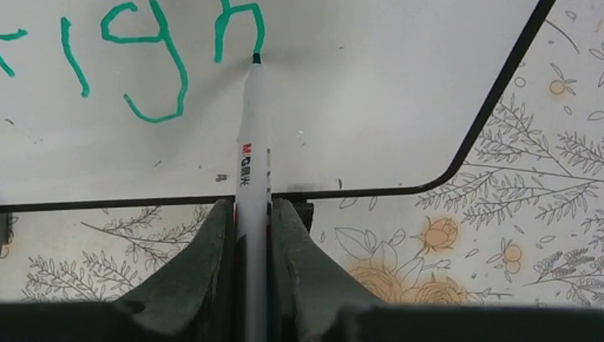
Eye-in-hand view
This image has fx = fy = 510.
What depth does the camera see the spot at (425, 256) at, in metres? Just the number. 0.294
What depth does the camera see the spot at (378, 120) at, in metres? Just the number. 0.222
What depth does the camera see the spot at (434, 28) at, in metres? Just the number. 0.185
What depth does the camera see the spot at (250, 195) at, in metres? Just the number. 0.134
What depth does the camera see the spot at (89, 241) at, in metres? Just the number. 0.261
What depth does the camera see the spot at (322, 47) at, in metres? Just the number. 0.185
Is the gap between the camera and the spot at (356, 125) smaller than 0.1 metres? No
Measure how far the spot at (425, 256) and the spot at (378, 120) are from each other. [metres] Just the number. 0.105
